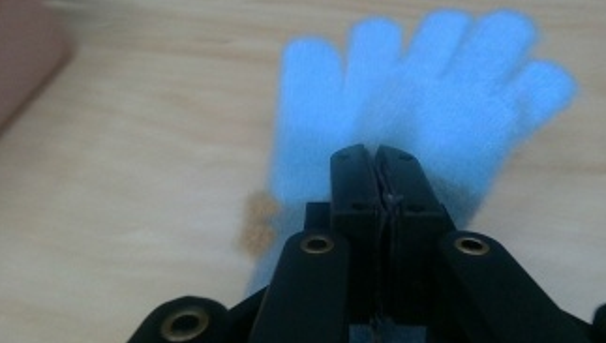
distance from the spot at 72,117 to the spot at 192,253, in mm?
140
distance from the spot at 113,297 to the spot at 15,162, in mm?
122
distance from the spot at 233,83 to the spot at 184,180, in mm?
79
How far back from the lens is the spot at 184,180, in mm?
239
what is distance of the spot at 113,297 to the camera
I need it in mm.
206
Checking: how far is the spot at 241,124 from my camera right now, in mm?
257
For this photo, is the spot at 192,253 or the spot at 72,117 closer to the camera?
spot at 192,253
